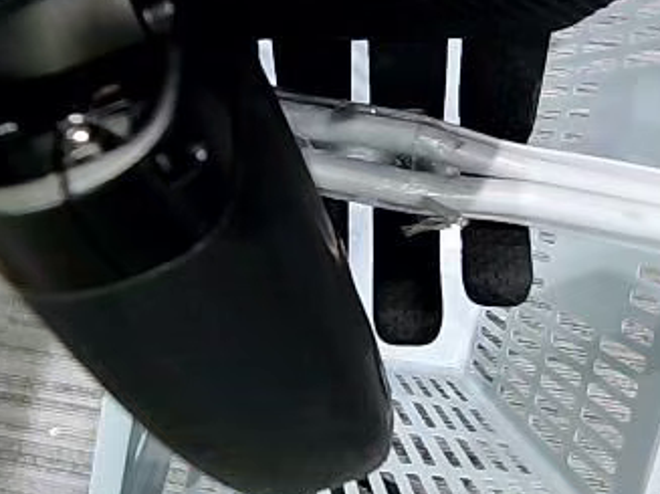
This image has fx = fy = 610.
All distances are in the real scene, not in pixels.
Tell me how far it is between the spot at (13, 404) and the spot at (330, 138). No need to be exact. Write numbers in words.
twenty-five inches

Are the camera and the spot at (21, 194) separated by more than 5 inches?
nope

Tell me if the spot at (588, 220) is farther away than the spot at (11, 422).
nope

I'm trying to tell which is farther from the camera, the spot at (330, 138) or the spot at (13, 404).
the spot at (13, 404)

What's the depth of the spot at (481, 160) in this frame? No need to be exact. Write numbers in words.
four inches

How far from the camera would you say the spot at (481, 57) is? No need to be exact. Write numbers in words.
four inches

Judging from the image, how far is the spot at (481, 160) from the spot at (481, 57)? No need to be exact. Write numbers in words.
one inch

